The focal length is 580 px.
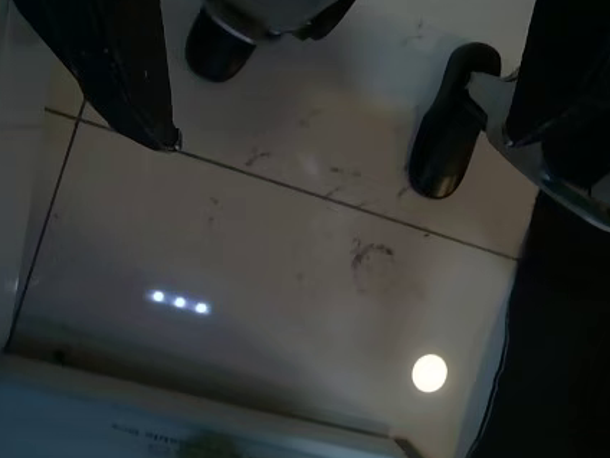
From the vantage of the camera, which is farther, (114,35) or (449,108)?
(449,108)

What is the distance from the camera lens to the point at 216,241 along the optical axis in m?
0.675

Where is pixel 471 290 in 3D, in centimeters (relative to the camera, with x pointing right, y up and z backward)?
(21.0, -7.7, -75.0)

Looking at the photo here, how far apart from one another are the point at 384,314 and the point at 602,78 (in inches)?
25.99

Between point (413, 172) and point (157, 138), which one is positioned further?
point (413, 172)

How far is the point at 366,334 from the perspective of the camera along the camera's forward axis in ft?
2.387

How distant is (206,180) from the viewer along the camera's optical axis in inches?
26.08

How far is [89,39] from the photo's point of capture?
0.077 metres

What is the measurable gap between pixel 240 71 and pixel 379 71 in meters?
0.163

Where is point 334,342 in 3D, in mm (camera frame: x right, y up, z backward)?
(35, -136, -721)

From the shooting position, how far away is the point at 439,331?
74.8 cm

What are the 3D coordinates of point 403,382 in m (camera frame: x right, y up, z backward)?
(0.123, -0.191, -0.747)

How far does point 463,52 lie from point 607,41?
64.6cm

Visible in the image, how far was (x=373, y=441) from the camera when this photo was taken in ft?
2.314

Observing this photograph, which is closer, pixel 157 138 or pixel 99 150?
pixel 157 138

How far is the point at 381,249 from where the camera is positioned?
71.6 centimetres

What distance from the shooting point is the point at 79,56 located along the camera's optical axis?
80 mm

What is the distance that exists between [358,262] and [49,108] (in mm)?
394

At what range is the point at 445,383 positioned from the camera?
0.760 m

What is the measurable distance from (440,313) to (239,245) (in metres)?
0.269

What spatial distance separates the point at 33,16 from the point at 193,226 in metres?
0.600
